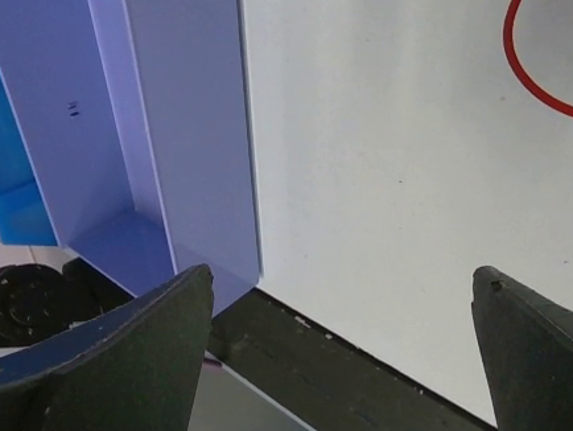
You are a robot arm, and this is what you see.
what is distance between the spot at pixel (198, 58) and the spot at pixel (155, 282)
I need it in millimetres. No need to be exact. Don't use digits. Two hundred one millimetres.
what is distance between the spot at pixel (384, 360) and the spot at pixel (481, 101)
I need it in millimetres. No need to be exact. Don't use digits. One hundred ninety-seven millimetres.
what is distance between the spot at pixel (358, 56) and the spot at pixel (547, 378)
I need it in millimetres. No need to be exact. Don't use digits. Two hundred one millimetres.
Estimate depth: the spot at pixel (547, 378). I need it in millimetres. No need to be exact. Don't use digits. Eighty-nine millimetres.
